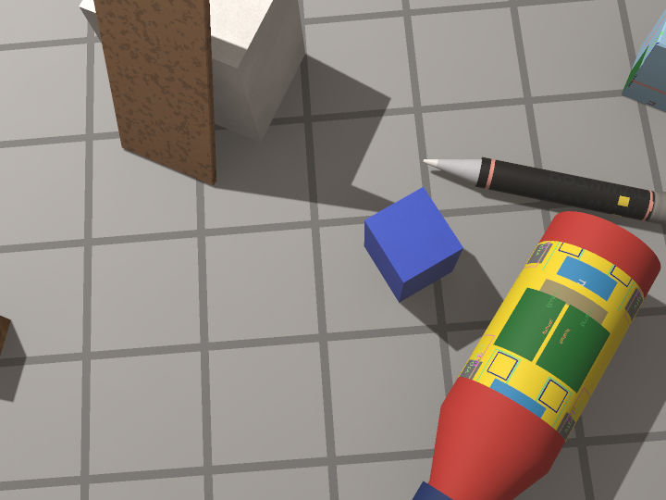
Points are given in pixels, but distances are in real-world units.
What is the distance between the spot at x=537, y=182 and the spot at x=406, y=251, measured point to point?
8 cm
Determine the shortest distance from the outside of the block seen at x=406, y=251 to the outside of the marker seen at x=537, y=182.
2 cm
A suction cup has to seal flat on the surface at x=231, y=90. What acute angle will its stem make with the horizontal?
0 degrees
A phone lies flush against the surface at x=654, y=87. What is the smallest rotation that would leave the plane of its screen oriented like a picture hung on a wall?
0 degrees
